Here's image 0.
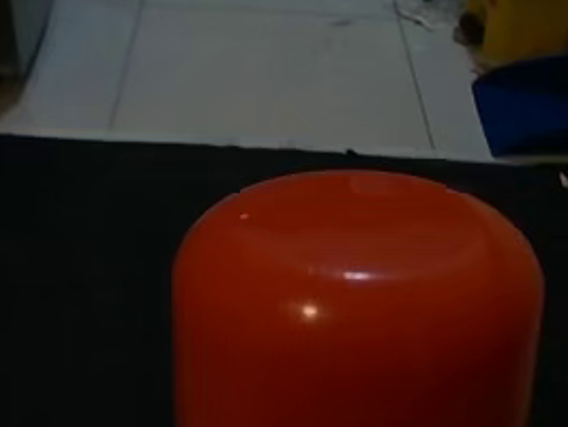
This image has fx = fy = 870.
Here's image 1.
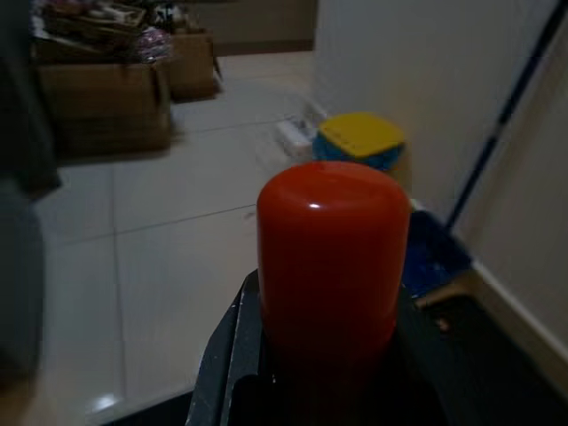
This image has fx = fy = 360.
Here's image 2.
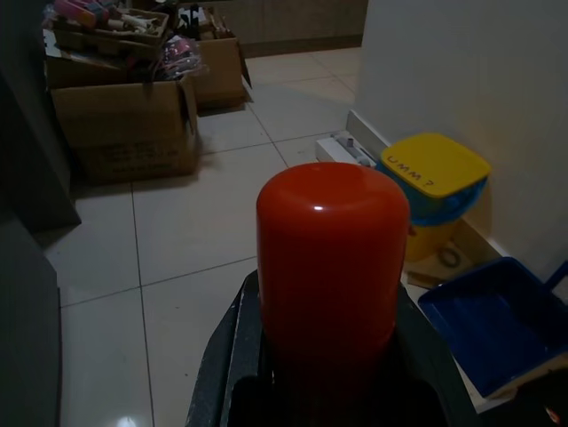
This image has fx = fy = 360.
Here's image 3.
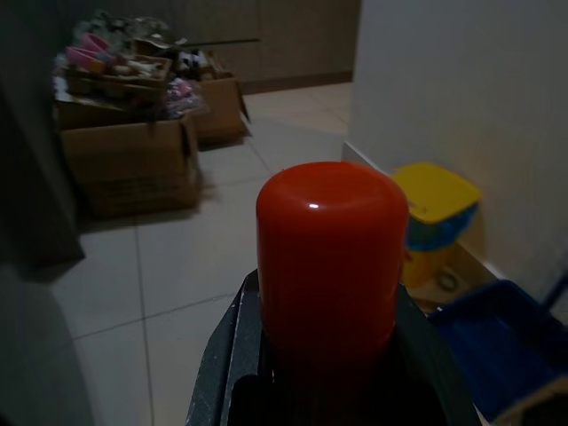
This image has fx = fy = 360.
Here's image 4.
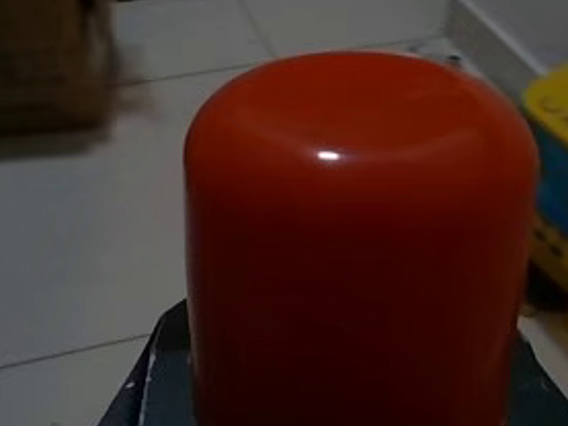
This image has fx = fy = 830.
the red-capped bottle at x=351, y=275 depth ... 2.4 inches
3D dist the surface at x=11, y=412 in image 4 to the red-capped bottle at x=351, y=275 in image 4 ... 37.4 inches
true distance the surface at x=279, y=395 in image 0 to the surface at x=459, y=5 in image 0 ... 78.2 inches
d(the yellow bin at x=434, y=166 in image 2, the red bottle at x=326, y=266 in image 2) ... 35.8 inches
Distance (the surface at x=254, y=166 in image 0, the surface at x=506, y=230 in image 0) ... 52.7 inches
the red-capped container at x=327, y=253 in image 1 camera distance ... 2.3 inches
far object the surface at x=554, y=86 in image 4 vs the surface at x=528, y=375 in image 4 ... the surface at x=554, y=86 in image 4
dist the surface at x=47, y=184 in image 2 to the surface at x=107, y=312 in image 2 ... 15.1 inches
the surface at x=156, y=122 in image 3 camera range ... 43.3 inches
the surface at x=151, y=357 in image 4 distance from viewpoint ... 3.2 inches
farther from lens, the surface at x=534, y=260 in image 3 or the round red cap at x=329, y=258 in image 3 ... the surface at x=534, y=260 in image 3
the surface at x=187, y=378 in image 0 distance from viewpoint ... 2.6 inches
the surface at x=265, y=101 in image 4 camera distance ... 2.6 inches
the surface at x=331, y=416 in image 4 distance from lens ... 2.5 inches
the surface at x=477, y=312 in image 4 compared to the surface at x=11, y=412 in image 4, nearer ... the surface at x=477, y=312 in image 4
